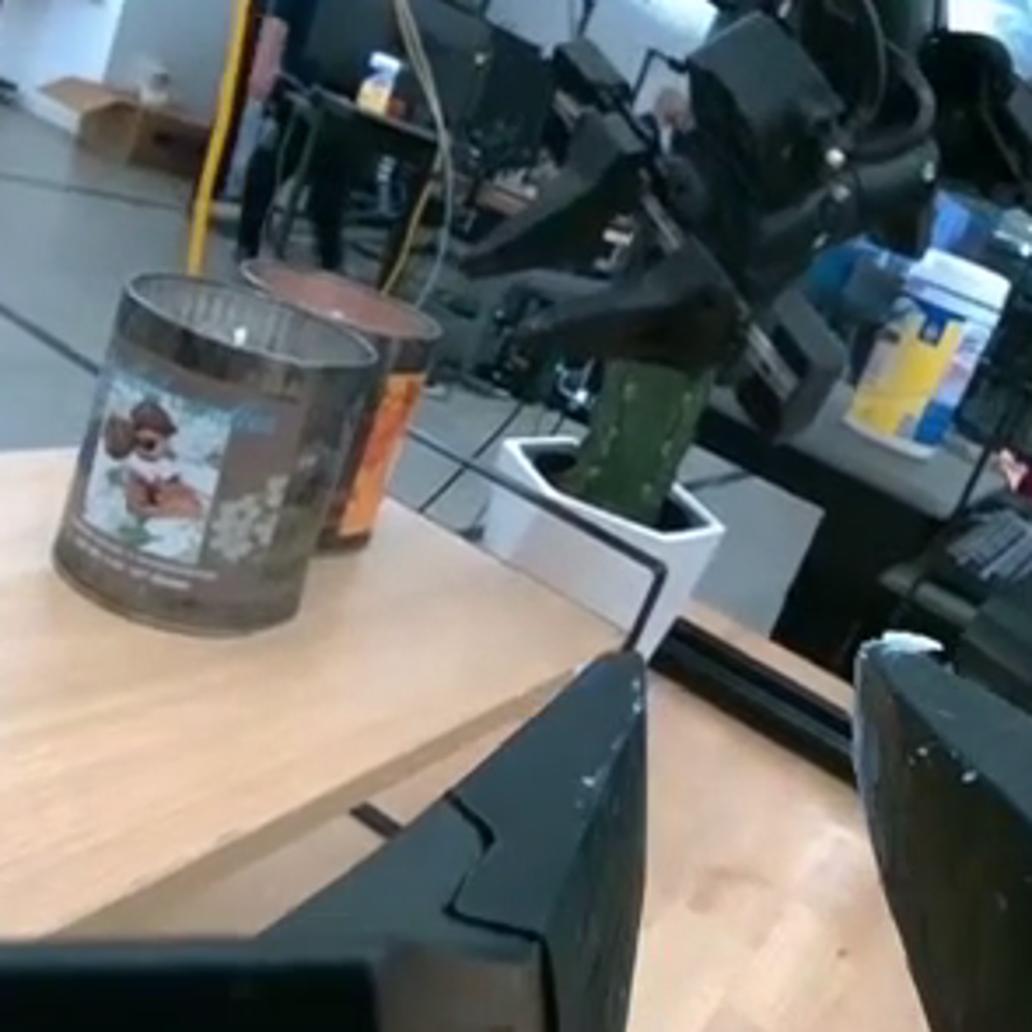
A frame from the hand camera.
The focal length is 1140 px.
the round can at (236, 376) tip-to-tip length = 0.108m
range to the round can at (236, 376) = 0.310m
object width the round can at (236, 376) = 0.068m
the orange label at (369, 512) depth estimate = 0.429m
